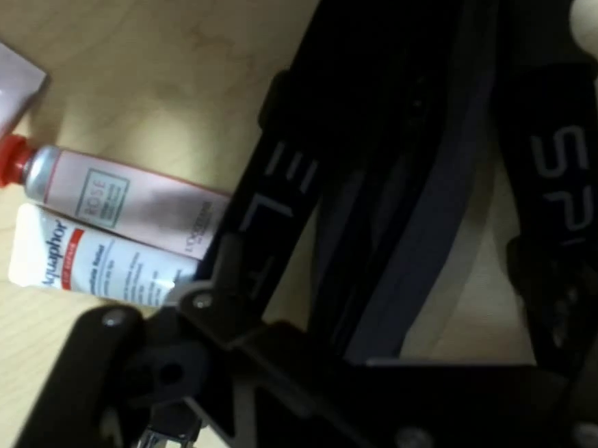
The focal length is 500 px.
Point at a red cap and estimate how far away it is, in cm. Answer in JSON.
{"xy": [14, 152], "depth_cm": 15.5}
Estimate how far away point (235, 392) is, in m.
0.097
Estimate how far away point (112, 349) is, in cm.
9.7
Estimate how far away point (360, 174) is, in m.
0.158
